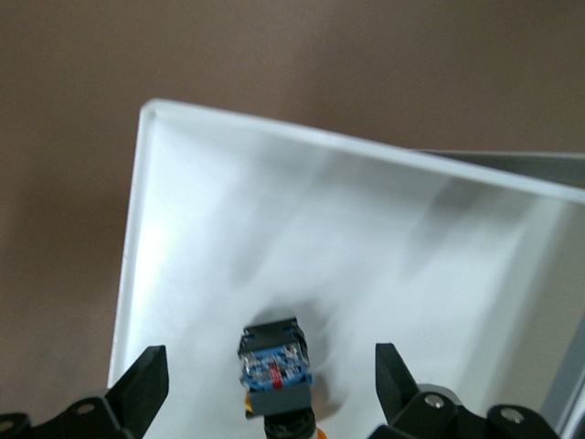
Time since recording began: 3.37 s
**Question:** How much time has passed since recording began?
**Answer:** 3.37 s

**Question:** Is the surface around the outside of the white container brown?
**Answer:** Yes, it's brown.

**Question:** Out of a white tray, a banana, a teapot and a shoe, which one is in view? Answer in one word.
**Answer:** Tray

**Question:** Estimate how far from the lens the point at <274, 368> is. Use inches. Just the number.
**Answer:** 8.0

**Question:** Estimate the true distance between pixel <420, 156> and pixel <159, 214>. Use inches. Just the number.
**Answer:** 5.7

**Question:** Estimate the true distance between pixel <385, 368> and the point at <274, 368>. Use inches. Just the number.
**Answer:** 3.6

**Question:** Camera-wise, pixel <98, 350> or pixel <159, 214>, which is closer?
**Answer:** pixel <159, 214>

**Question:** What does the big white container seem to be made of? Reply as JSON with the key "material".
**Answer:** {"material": "plastic"}

